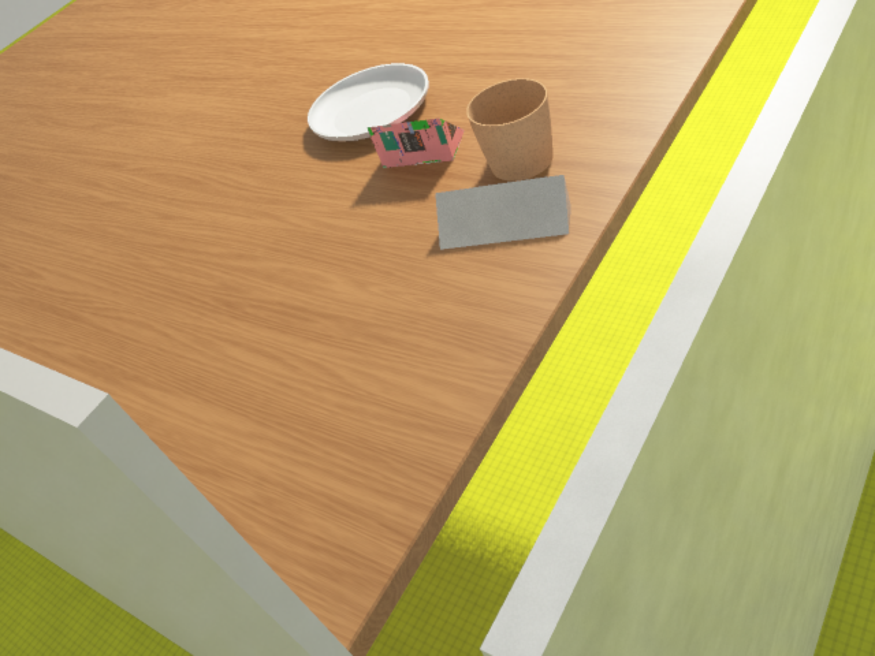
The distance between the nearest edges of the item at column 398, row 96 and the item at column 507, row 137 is 14.5 cm.
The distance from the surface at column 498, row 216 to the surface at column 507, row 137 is 9.1 cm.
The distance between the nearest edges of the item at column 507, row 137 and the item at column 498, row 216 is 5.4 cm.
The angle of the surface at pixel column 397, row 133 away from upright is 0 degrees.
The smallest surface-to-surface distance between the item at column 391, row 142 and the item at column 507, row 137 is 4.7 cm.
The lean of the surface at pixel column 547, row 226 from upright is 47 degrees.
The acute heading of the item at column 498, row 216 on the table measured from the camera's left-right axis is 9 degrees.
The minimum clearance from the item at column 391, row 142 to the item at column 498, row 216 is 12.2 cm.
